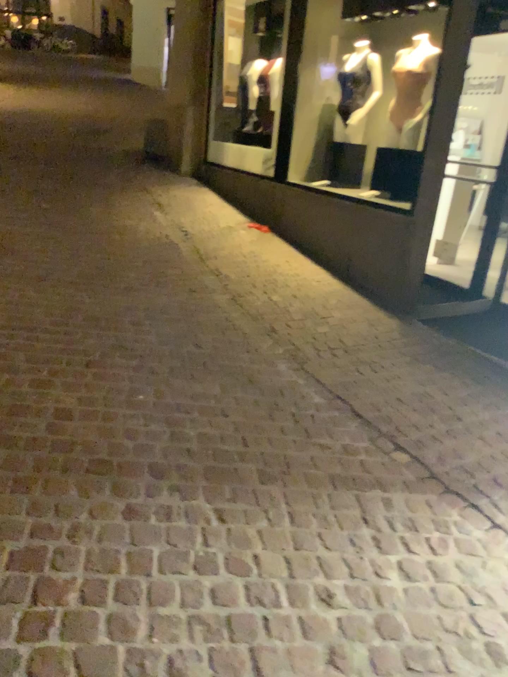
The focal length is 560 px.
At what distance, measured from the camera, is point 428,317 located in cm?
402

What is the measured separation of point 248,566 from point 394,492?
2.57 feet

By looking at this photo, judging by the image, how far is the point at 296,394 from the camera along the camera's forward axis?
9.36ft

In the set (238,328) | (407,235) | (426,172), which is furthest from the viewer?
(407,235)

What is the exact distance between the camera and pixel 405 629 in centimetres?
164

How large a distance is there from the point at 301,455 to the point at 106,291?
183 cm

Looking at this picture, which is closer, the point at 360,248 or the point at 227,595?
the point at 227,595

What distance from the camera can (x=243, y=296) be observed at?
3.94 metres

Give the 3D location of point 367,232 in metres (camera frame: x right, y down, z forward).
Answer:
(0.91, -0.78, 4.41)

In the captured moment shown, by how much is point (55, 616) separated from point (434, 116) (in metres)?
3.56

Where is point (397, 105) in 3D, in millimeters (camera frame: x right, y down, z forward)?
(1179, -1848, 4555)

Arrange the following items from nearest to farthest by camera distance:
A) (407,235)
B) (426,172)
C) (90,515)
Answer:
1. (90,515)
2. (426,172)
3. (407,235)

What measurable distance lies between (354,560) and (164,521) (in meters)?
0.65

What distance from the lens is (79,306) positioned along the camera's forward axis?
3.26 meters

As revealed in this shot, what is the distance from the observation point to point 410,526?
209 centimetres

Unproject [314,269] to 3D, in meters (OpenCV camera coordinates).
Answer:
(0.52, -0.52, 4.70)

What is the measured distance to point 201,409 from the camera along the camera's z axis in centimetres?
253

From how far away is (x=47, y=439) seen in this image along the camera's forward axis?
2.10m

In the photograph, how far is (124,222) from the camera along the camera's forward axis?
16.3ft

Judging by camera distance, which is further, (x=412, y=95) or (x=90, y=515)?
(x=412, y=95)

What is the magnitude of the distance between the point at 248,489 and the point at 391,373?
4.68 feet

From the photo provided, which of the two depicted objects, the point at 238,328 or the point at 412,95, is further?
the point at 412,95

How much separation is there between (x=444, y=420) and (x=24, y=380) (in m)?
2.03
